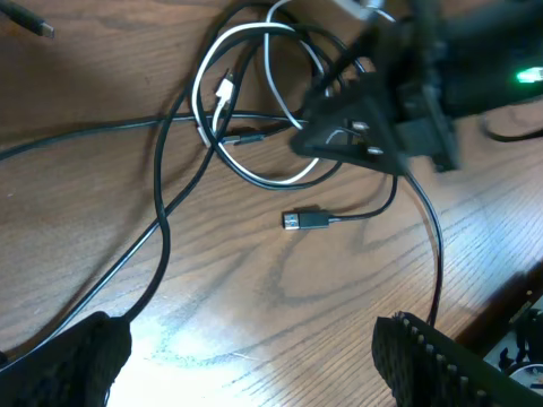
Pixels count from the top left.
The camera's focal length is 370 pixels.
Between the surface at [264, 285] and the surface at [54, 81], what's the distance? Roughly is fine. They're about 8 inches apart.
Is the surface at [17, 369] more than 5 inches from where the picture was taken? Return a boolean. False
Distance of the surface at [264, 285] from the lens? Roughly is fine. 11 inches from the camera.
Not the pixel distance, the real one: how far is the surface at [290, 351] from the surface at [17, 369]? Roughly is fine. Looks like 10 inches.
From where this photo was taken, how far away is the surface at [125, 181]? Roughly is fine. Looks like 10 inches.
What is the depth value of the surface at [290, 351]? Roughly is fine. Its depth is about 12 inches.
